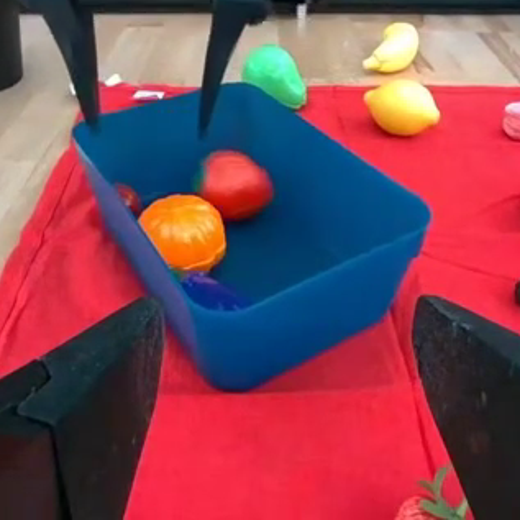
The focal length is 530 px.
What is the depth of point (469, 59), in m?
0.556
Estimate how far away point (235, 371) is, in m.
0.230
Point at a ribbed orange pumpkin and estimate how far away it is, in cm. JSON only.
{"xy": [179, 222], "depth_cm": 28.6}
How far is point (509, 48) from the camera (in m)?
0.581
